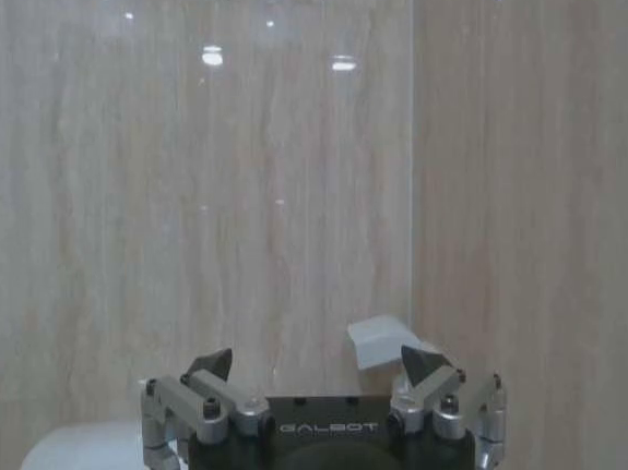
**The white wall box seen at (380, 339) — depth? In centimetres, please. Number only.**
59.9

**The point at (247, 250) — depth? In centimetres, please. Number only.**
70.6

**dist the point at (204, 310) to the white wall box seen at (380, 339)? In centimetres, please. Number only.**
34.5

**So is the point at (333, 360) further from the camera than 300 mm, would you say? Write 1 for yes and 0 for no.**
1

